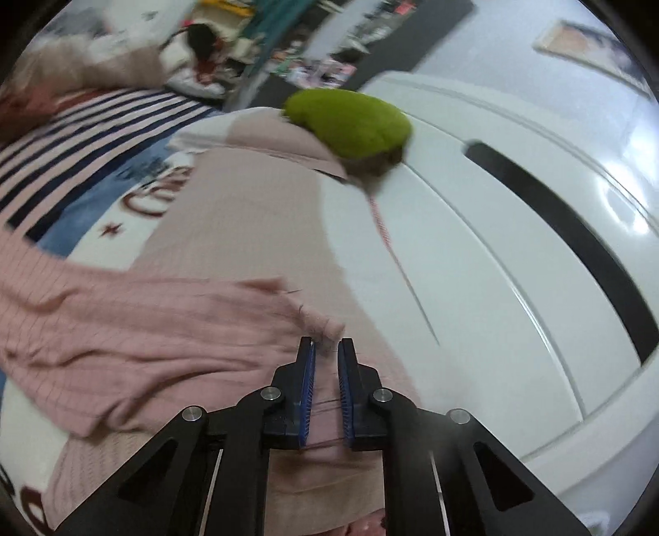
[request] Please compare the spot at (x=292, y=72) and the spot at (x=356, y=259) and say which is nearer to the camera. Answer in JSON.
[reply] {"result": "spot at (x=356, y=259)"}
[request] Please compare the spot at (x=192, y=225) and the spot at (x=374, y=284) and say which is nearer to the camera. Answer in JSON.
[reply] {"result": "spot at (x=192, y=225)"}
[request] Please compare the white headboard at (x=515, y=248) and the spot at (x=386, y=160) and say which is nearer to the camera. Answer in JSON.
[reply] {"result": "white headboard at (x=515, y=248)"}
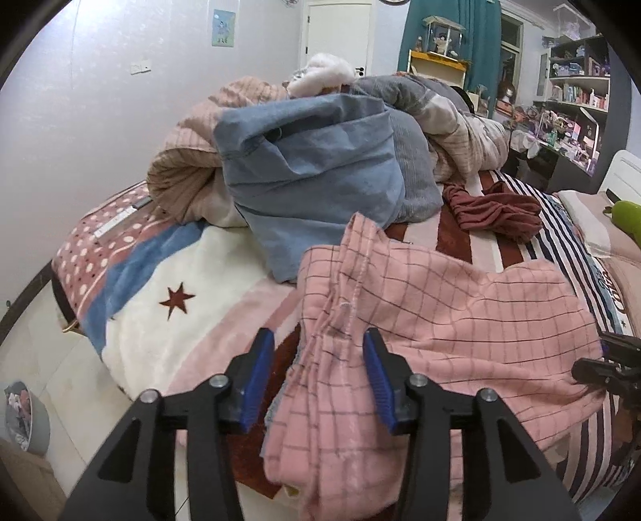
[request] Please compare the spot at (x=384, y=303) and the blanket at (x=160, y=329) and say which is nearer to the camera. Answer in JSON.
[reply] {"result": "spot at (x=384, y=303)"}
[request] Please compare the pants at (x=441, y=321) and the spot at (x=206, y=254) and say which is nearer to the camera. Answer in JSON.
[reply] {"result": "pants at (x=441, y=321)"}
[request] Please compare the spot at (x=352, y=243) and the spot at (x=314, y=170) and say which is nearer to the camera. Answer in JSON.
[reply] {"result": "spot at (x=352, y=243)"}
